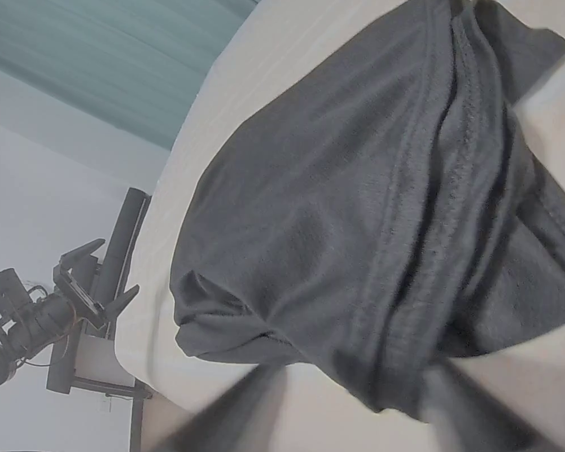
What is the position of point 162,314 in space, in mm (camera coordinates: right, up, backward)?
(-186, -134, -441)

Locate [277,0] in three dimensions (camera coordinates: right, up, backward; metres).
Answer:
(-0.039, 0.633, -0.702)

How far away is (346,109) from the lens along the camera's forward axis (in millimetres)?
144

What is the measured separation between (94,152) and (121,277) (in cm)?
103.6

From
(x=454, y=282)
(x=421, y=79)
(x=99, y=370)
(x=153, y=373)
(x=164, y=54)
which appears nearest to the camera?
(x=454, y=282)

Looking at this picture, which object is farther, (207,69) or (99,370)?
(99,370)

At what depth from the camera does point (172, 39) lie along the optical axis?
5.411 feet

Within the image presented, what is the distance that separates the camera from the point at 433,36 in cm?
11.3

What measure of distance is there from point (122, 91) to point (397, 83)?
2511 mm

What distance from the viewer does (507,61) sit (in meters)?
0.088

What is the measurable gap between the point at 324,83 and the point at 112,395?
2.976 metres

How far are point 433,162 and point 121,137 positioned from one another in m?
2.837

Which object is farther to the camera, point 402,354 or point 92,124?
point 92,124

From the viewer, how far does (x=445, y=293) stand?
0.082m

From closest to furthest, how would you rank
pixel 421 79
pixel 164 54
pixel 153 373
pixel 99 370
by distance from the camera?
pixel 421 79
pixel 153 373
pixel 164 54
pixel 99 370

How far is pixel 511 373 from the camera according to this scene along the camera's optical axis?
0.220 ft

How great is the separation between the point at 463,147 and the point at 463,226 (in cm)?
3.1

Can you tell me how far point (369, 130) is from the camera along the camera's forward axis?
5.14 inches

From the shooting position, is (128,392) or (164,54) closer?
(164,54)

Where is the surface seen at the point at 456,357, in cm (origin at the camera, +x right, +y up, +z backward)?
(5.6, -4.6, -8.3)

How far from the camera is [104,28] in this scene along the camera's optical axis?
157.0 centimetres

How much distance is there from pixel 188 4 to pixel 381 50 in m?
1.848

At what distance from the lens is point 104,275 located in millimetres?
2125
